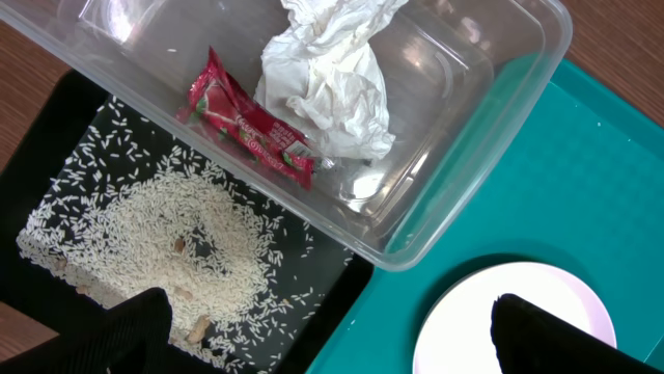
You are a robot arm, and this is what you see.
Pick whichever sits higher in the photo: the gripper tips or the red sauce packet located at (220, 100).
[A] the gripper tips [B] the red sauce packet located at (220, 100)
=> B
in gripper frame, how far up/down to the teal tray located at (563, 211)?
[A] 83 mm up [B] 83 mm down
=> B
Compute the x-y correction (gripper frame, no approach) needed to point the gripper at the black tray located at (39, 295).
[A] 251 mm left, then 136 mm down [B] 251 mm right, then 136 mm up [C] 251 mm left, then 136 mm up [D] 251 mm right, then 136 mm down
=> A
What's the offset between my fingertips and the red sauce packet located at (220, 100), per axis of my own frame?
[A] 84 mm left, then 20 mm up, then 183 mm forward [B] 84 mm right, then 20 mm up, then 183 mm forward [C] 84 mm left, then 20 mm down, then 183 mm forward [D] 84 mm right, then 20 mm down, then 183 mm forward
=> A
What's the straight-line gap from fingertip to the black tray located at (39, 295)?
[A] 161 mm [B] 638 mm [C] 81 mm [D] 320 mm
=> D
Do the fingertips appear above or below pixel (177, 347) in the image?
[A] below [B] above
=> B
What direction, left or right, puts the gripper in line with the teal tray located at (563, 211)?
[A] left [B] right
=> B
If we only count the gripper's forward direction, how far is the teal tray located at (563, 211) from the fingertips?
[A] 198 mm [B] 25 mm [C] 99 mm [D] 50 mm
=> A
